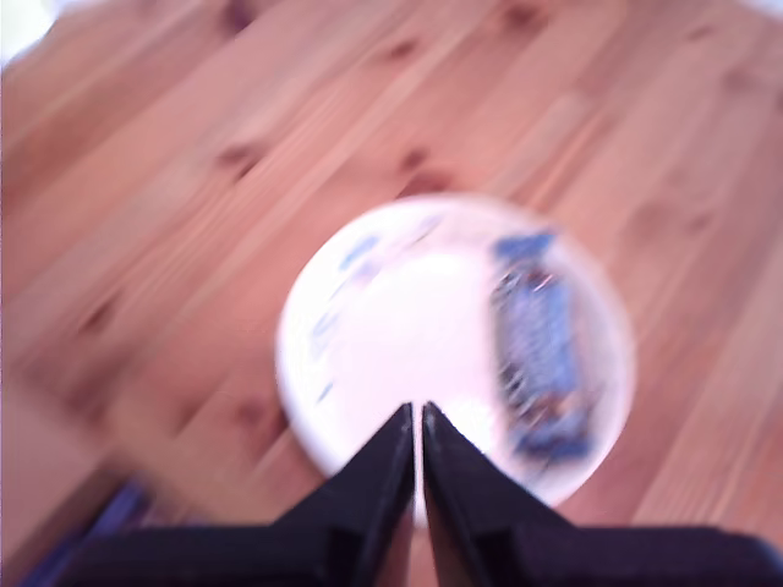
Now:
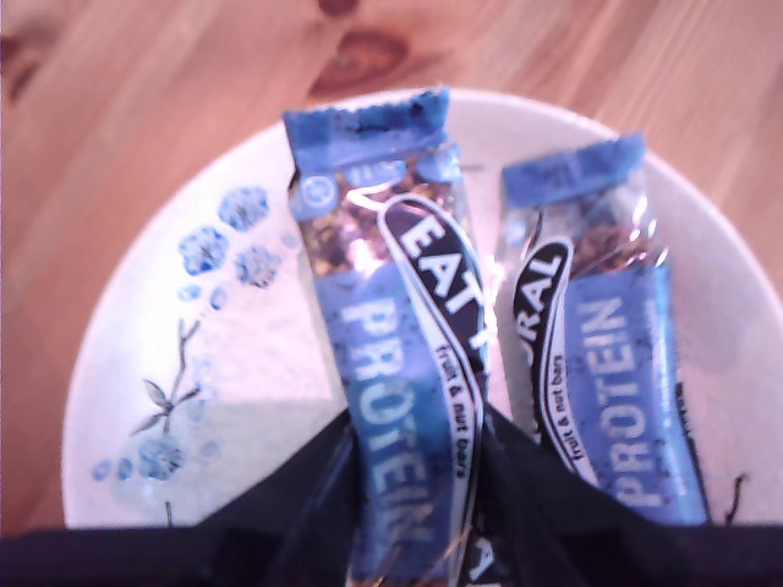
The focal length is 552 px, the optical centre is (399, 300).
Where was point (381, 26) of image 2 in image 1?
[432, 174]
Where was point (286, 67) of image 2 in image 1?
[382, 187]
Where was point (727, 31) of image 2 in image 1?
[604, 198]
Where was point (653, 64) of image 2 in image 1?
[567, 209]
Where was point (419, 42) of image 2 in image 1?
[451, 184]
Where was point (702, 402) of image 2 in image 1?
[579, 360]
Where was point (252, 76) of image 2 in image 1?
[364, 188]
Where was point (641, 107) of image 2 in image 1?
[560, 228]
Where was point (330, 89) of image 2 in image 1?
[404, 200]
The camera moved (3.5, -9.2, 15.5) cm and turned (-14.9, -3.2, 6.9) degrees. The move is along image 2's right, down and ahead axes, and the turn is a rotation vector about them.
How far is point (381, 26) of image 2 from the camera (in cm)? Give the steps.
Match in image 1: (432, 174)
Lens distortion: small
Corrected for the turn = (432, 174) rotated by (14.9, 3.2, -6.9) degrees = (442, 3)
Shift in x = 442 - 381 = 61 px
Pixels from centre = 442 - 399 = 43 px
Depth = (focal length * move right - pixels from centre * move ahead) / shift = (552 * 3.5 - 43 * 15.5) / 61 = (1932 - 666.5) / 61 = 1265.5 / 61 = 20.7 cm
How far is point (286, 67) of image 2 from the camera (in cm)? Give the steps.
Match in image 1: (382, 187)
Lens distortion: small
Corrected for the turn = (382, 187) rotated by (14.9, 3.2, -6.9) degrees = (389, 27)
Shift in x = 389 - 286 = 103 px
Pixels from centre = 389 - 399 = -10 px
Depth = (focal length * move right - pixels from centre * move ahead) / shift = (552 * 3.5 - (-10) * 15.5) / 103 = (1932 - (-155)) / 103 = 2087 / 103 = 20.3 cm
